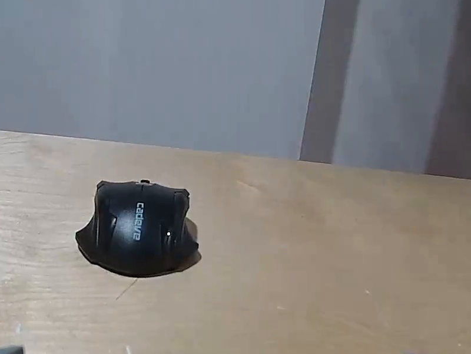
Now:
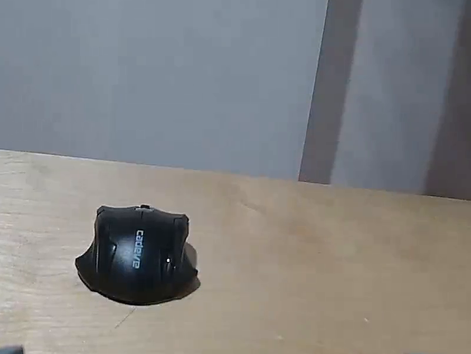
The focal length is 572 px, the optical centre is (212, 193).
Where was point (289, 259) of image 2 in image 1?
[290, 235]
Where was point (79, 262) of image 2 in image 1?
[79, 236]
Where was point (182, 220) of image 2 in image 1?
[183, 194]
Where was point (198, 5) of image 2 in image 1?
out of view
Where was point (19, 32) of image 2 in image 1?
[17, 18]
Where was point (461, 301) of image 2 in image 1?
[463, 274]
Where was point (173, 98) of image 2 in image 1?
[172, 83]
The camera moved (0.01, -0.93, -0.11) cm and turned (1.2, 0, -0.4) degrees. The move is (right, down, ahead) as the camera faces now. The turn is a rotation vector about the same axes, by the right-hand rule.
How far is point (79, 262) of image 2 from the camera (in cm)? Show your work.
Match in image 1: (79, 236)
Lens distortion: small
Corrected for the turn = (79, 236) rotated by (-1.2, 0, 0.4) degrees = (78, 247)
Disparity in y = 247 - 262 = -15 px
Pixels from centre = 247 - 193 = 54 px
Depth = (focal length · move down - pixels from centre · move ahead) / disparity = (572 · (-0.93) - 54 · (-0.11)) / (-15) = (-531.96 - (-5.94)) / (-15) = -526.02 / (-15) = 35.1 cm
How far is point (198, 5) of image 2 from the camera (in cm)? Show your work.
Match in image 1: out of view, so can't triangulate
Depth ≈ 138.6 cm
